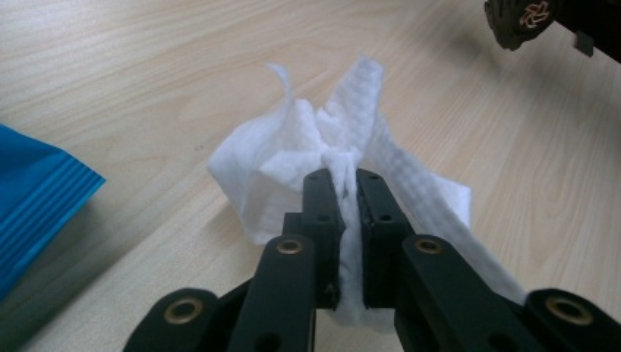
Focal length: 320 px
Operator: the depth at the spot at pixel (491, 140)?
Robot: 8.4 inches
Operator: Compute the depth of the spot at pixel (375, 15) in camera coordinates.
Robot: 9.9 inches
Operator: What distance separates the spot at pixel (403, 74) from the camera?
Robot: 8.7 inches
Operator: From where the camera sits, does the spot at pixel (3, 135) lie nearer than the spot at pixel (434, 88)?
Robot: Yes
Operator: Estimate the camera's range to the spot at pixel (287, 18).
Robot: 8.5 inches
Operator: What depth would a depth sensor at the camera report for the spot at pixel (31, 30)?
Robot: 5.9 inches
